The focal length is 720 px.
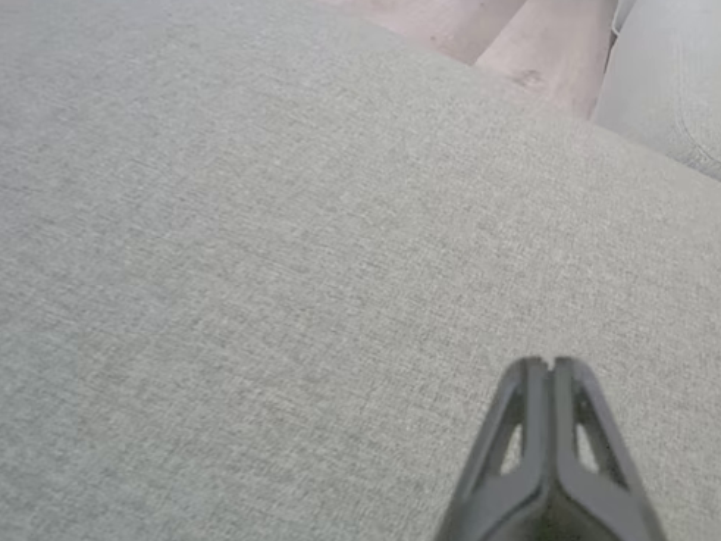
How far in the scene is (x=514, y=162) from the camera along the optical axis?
342 millimetres

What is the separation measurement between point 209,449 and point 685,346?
6.72 inches

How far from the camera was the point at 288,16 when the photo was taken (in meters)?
0.432

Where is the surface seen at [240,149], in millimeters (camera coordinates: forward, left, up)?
(291, 43, 45)

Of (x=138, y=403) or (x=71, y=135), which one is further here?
(x=71, y=135)

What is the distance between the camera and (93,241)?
23.6 centimetres

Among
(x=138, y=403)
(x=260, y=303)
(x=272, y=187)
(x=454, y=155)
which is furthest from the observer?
(x=454, y=155)

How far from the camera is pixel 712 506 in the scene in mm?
196

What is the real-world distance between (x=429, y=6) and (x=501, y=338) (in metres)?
1.653

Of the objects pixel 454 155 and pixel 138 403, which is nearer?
pixel 138 403

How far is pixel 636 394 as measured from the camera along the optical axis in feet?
0.740

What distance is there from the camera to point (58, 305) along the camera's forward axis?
0.214 meters

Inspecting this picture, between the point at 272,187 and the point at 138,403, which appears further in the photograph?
the point at 272,187

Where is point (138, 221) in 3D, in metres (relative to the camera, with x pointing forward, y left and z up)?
(0.247, 0.066, 0.015)

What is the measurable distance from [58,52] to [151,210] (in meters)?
0.119

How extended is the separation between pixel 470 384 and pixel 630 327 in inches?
3.07

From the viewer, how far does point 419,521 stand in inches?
7.06

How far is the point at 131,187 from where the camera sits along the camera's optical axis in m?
0.260

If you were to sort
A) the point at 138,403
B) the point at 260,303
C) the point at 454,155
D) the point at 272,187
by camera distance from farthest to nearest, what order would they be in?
the point at 454,155, the point at 272,187, the point at 260,303, the point at 138,403

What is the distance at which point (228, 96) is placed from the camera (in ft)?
1.069

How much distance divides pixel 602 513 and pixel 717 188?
0.397 m

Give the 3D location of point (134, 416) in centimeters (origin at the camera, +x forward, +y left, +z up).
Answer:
(19.1, 5.4, -3.6)

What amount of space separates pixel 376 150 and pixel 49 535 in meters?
0.198
